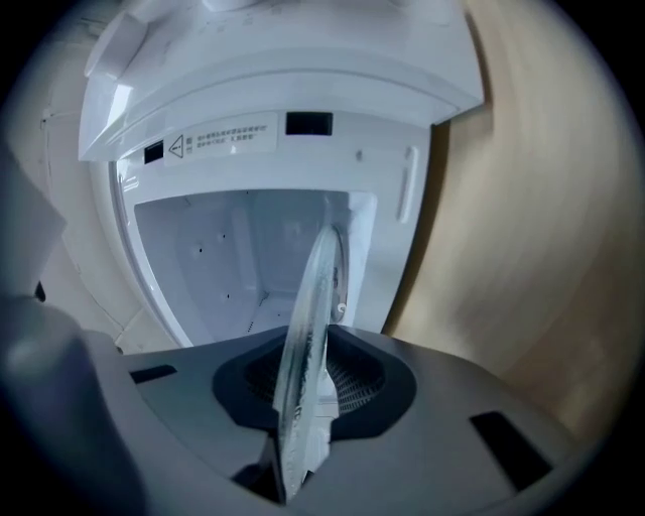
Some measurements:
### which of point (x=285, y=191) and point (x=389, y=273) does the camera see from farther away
point (x=285, y=191)

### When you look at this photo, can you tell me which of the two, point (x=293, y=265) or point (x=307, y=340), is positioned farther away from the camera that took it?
point (x=293, y=265)

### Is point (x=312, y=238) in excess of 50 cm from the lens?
no

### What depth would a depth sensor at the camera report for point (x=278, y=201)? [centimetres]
31.6 cm

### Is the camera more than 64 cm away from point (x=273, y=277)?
no

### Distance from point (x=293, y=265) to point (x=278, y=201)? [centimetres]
16.3 cm

